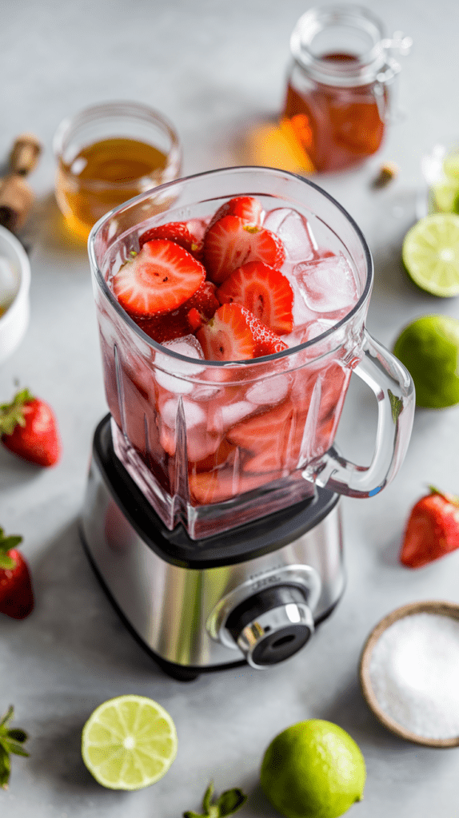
Please estimate the real-world length of the glass jar of honey at (341,87), taking its longest visible dimension. Answer in inches. -> 4.2 inches.
Tell me the width of the glass jar of honey at (341,87) in the real world. Answer in inches. -> 2.7 inches.
Do you know how wide the red strawberry at (157,279) is? Answer in inches. -> 1.4 inches.
